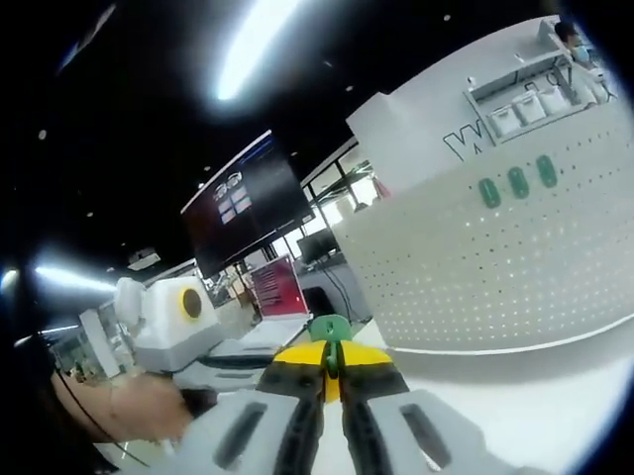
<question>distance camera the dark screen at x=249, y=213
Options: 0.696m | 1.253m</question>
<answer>0.696m</answer>
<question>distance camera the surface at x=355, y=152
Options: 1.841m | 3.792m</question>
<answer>3.792m</answer>
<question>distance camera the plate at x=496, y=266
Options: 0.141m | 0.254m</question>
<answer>0.254m</answer>
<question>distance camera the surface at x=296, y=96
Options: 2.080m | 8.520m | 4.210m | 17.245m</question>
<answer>2.080m</answer>
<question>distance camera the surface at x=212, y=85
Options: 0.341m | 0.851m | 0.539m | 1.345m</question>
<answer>1.345m</answer>
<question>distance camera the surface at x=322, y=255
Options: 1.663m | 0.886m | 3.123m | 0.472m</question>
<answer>3.123m</answer>
